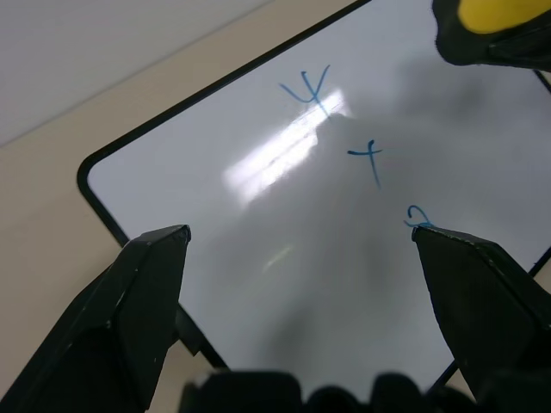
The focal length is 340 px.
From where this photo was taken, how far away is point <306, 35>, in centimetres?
20.0 cm.
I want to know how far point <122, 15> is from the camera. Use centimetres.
19.0 cm.
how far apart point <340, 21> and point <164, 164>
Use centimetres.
13.9 cm.
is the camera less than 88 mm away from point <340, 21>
Nope.
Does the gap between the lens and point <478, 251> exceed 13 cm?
Nope.
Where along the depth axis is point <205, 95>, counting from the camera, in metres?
0.180 m.
